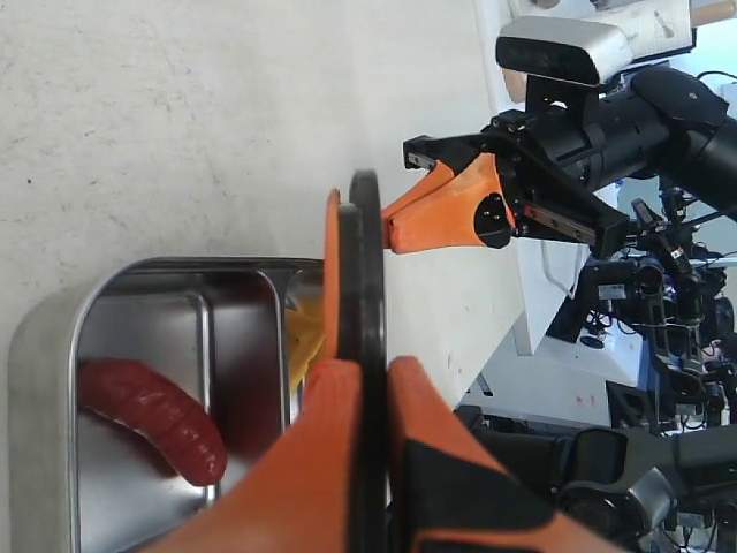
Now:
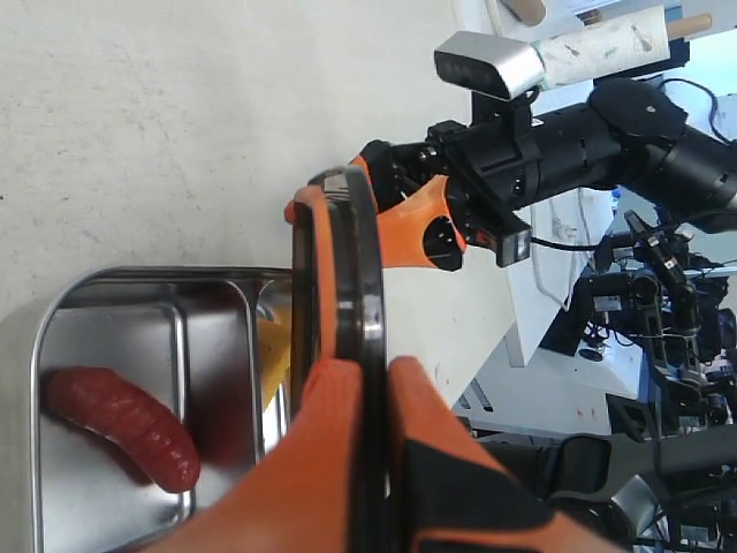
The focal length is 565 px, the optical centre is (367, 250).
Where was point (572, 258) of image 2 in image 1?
[579, 246]
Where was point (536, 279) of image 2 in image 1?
[544, 267]
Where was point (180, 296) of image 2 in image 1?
[207, 286]
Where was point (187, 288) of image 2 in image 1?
[214, 277]
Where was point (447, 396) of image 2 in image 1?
[459, 386]
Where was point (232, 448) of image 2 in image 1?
[258, 440]
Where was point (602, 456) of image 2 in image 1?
[619, 449]
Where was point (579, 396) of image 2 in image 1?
[579, 383]
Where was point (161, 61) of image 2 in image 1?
[188, 39]
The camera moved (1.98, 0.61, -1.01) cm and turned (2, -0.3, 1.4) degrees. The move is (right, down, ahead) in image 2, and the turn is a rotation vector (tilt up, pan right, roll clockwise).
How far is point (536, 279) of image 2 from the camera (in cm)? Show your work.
Same point in image 1: (544, 267)
Lens distortion: small
Corrected for the turn = (544, 267) rotated by (-2, 0.3, -1.4) degrees = (548, 282)
Parallax in x = 548 − 536 = 12 px
Pixels from centre = 548 − 367 = 181 px
Depth = (focal length × move right − pixels from centre × move ahead) / parallax = (565 × 1.98 − 181 × (-1.01)) / 12 = (1118.7 − (-182.81)) / 12 = 1301.51 / 12 = 108.5 cm
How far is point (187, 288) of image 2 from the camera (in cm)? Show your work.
Same point in image 1: (214, 277)
Lens distortion: small
Corrected for the turn = (214, 277) rotated by (-2, 0.3, -1.4) degrees = (218, 300)
Parallax in x = 218 − 187 = 31 px
Pixels from centre = 218 − 367 = -149 px
Depth = (focal length × move right − pixels from centre × move ahead) / parallax = (565 × 1.98 − (-149) × (-1.01)) / 31 = (1118.7 − 150.49) / 31 = 968.21 / 31 = 31.2 cm
